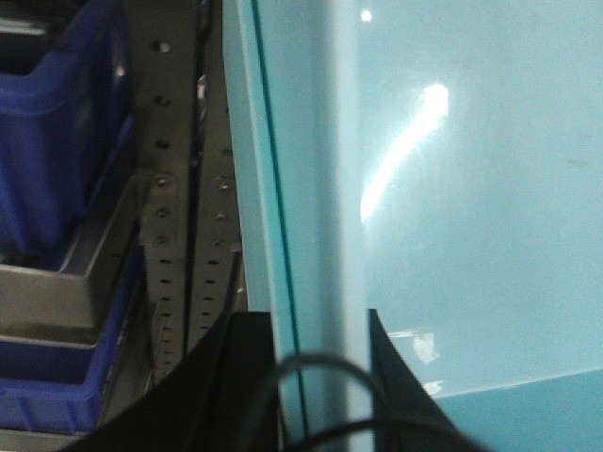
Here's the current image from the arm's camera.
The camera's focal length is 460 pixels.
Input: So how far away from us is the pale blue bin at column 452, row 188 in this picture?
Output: 19.2 cm
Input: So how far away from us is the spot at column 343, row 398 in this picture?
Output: 7.8 cm
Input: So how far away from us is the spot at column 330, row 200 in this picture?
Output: 7.8 cm
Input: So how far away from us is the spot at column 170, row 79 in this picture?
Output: 36.6 cm
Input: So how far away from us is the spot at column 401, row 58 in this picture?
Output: 17.8 cm
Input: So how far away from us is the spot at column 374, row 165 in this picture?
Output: 17.4 cm
